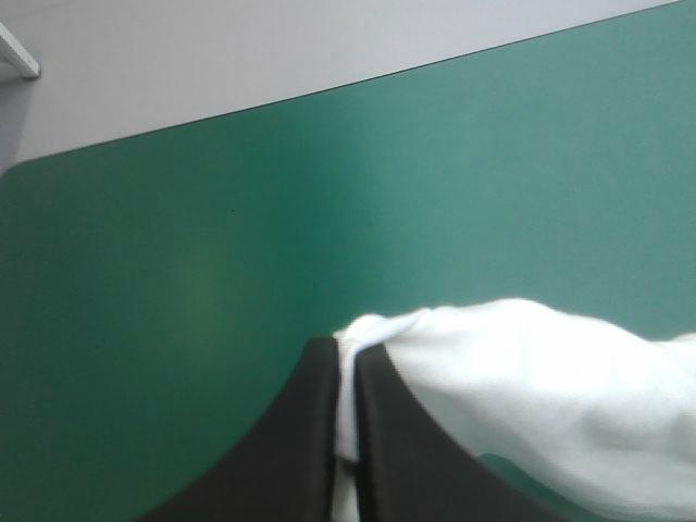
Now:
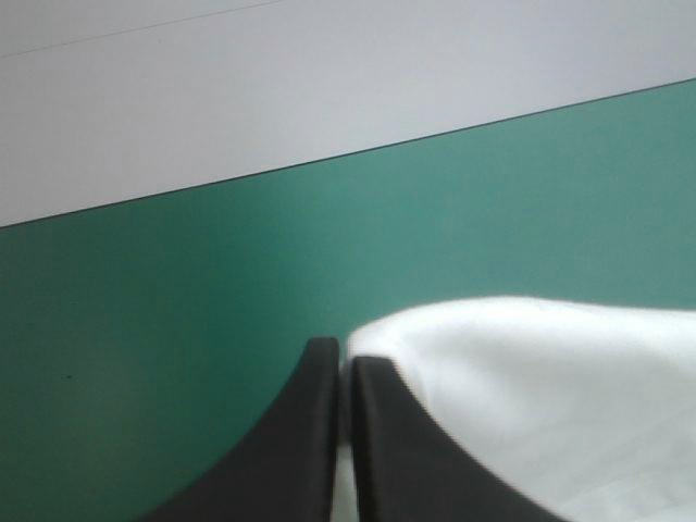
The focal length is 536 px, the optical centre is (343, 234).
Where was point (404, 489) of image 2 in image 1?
on the gripper
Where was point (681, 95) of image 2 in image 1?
[653, 19]
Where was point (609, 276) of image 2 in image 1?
[572, 149]
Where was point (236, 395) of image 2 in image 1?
[333, 219]
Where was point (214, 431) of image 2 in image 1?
[322, 237]
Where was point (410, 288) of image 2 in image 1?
[441, 159]
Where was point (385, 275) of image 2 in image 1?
[426, 151]
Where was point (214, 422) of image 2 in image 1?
[321, 233]
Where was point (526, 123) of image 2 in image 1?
[534, 44]
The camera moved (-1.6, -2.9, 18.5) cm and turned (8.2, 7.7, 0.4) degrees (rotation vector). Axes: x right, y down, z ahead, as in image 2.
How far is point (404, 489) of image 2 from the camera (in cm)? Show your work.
In image 1: it moves with the camera, so can't triangulate
Estimated depth: about 6.4 cm
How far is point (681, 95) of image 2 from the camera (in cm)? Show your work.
In image 1: (653, 19)
Lens distortion: small
With the camera's turn undone = (653, 19) rotated by (-8.2, -7.7, -0.4) degrees = (551, 112)
Disparity in x = 551 - 681 = -130 px
Pixels from centre = 551 - 343 = 208 px
Depth = (focal length * move right - pixels from centre * move ahead) / disparity = (536 * (-1.6) - 208 * 18.5) / (-130) = (-857.6 - 3848) / (-130) = -4705.6 / (-130) = 36.2 cm
